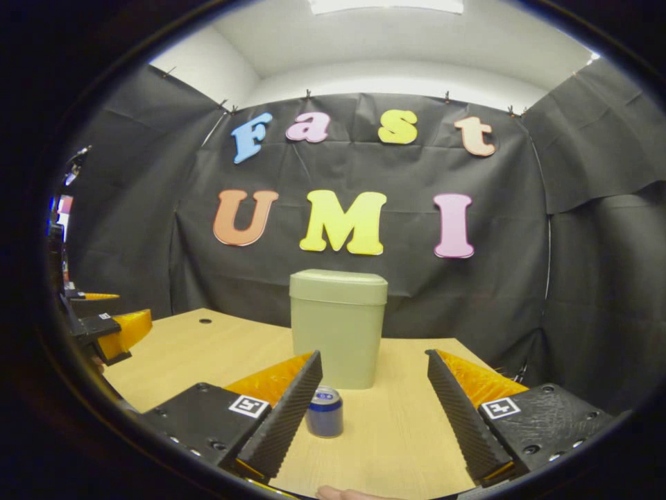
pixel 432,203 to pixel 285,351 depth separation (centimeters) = 21
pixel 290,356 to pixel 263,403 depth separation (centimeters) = 52
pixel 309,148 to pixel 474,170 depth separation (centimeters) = 22
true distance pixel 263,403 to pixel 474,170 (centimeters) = 105
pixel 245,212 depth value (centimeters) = 97
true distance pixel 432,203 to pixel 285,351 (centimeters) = 83
